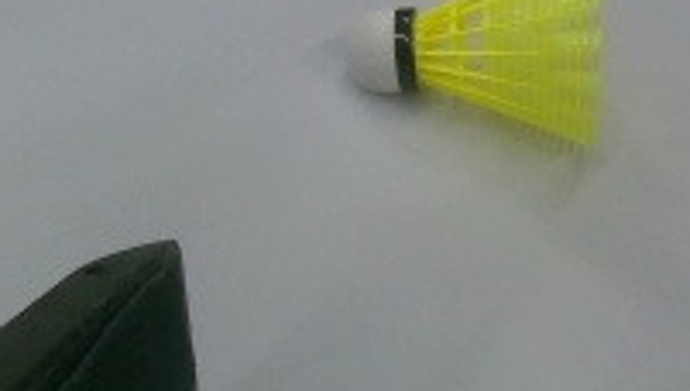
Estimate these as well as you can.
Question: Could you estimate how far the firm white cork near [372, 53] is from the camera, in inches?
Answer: Approximately 9.3 in

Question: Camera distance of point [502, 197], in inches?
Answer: Approximately 9.1 in

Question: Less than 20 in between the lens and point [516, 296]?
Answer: Yes

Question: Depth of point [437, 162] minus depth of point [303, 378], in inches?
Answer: Approximately 1.9 in

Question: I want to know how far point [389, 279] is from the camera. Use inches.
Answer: Approximately 8.2 in

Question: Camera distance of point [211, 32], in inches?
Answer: Approximately 10.3 in

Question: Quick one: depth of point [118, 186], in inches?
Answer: Approximately 8.7 in

